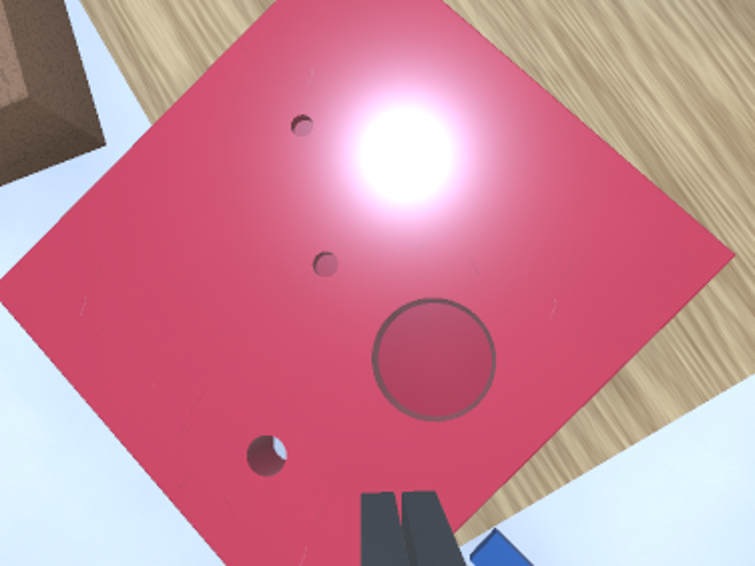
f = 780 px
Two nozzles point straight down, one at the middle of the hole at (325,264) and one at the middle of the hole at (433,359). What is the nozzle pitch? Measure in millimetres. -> 37 millimeters
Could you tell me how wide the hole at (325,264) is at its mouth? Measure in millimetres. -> 7 millimeters
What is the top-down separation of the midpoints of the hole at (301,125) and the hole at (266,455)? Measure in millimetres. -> 88 millimeters
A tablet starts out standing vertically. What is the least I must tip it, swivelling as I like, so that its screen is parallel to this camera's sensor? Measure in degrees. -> 83 degrees
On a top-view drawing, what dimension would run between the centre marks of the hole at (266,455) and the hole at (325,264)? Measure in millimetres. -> 52 millimeters
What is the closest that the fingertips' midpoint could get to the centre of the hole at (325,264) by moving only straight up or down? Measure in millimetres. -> 55 millimeters
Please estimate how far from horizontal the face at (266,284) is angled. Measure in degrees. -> 0 degrees
